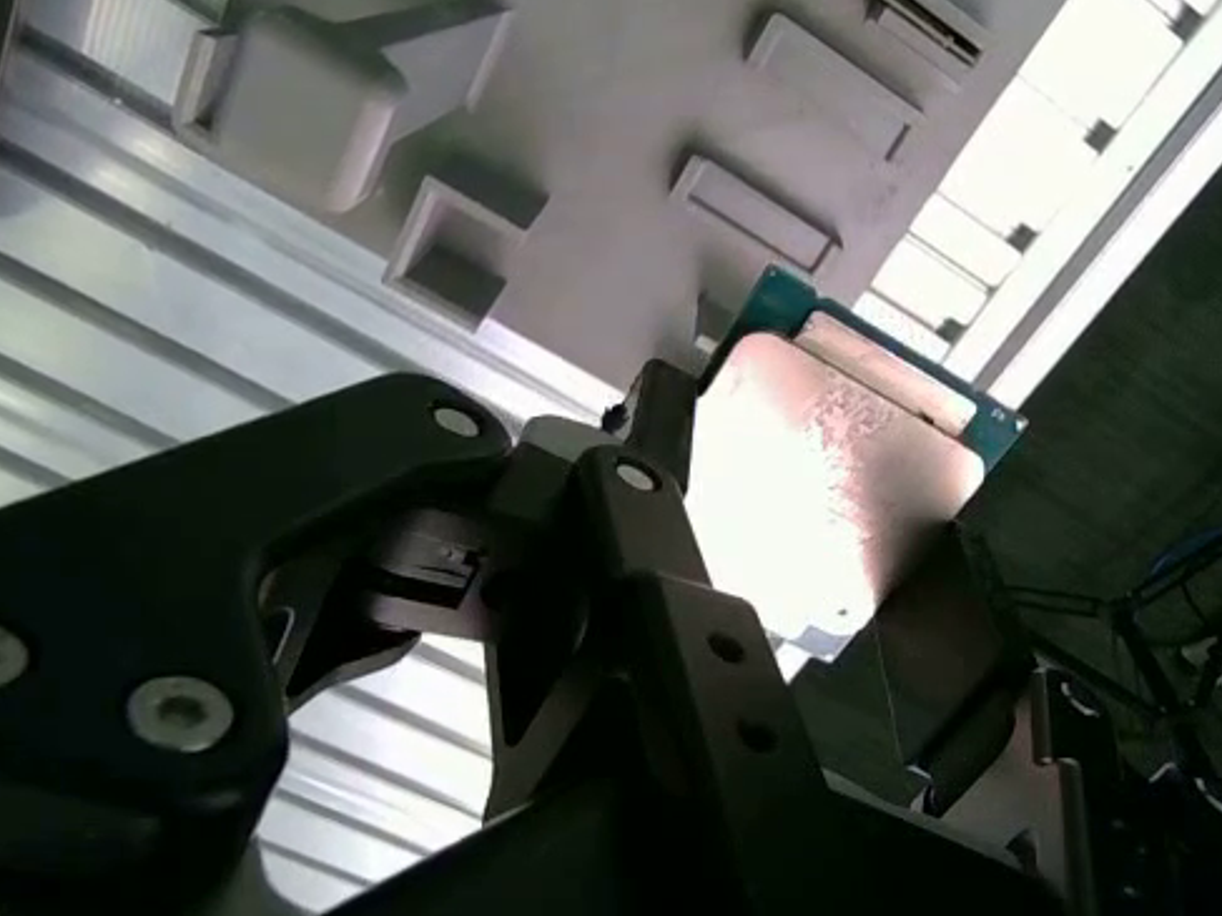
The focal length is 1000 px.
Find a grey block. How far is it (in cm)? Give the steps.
Pixel: (789, 53)
Edges: (761, 33), (903, 135)
Size in pixels = √((903 − 761)² + (135 − 33)²) = 175 px
Actual size ≈ 5.3 cm
Distance = focal length × actual size ÷ size in pixels = 1000 × 5.3 ÷ 175 = 30.3 cm
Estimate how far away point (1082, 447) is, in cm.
131.1
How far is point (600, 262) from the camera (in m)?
0.342
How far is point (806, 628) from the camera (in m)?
0.161
